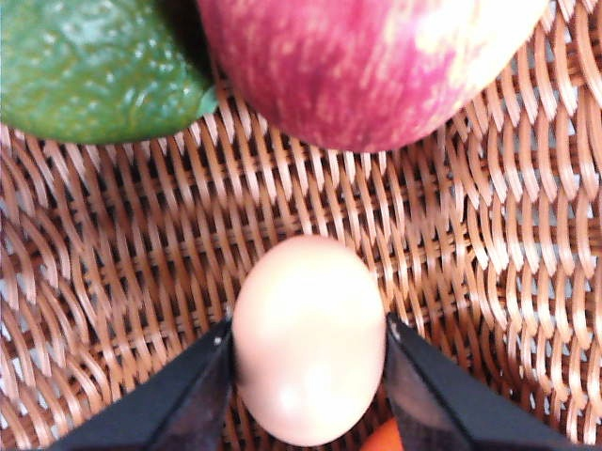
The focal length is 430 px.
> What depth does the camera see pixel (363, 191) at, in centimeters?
approx. 13.9 centimetres
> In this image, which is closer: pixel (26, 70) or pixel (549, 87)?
pixel (26, 70)
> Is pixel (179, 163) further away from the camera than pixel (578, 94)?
yes
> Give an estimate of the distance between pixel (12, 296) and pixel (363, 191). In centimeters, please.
approx. 10.6 centimetres
